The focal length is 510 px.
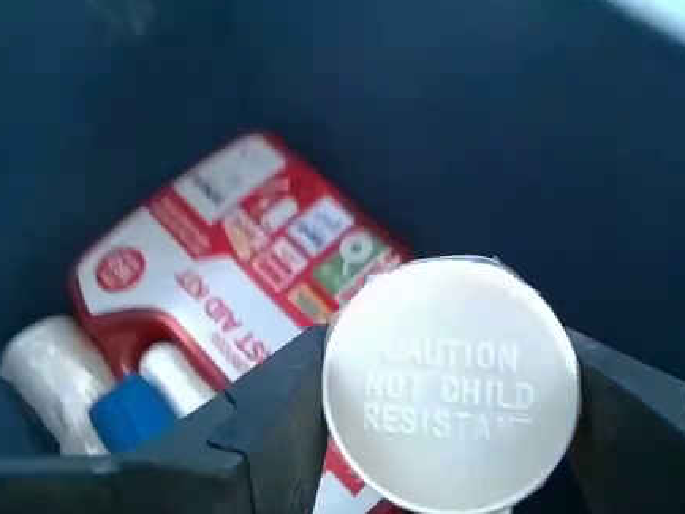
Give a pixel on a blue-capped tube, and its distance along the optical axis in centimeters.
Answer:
(138, 407), 28.5 centimeters

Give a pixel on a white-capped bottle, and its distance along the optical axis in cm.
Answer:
(451, 386), 9.0 cm

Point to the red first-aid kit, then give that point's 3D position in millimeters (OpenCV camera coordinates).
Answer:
(223, 264), at (-70, 5, 322)

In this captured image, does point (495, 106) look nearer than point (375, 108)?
Yes

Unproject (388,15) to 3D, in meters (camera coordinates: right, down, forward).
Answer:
(0.022, -0.111, 0.236)

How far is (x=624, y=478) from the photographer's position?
0.236ft

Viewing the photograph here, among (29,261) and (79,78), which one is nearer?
(79,78)

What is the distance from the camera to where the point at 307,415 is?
0.085 m

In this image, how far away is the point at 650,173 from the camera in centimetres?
17.5

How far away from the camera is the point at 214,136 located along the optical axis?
1.179 ft

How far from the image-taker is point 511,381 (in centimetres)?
8.7

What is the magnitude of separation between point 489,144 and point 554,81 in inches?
1.82

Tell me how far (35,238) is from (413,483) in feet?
0.996

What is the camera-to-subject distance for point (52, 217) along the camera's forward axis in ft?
1.055

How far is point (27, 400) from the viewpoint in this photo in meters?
0.301

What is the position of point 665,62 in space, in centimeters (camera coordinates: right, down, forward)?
(10.5, -6.4, 15.7)

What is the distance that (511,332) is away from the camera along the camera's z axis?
0.288 ft

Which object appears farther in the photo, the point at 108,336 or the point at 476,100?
the point at 108,336

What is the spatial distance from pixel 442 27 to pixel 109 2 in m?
0.171

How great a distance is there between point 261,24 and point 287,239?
0.126 m

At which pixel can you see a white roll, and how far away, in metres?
[49, 372], 0.300 metres
